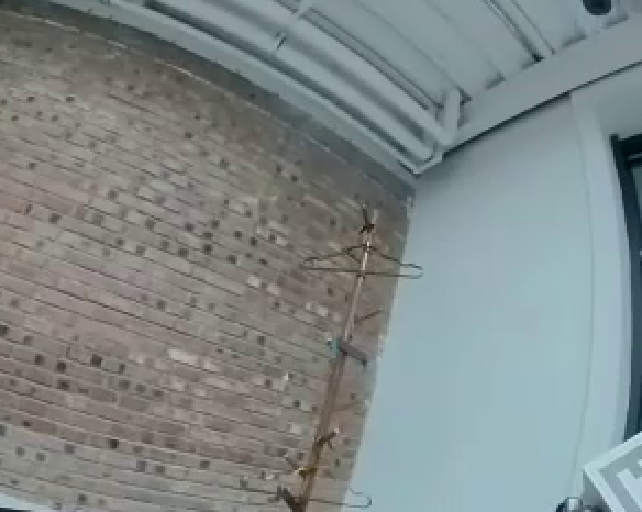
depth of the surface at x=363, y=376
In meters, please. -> 1.635 m
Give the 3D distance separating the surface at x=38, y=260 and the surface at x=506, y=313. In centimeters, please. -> 182.6 cm
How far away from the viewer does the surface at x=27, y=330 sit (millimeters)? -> 923 mm
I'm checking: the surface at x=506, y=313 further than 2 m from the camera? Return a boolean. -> false
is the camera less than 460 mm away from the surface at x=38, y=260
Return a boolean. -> false
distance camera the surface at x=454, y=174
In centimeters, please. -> 198.8 cm
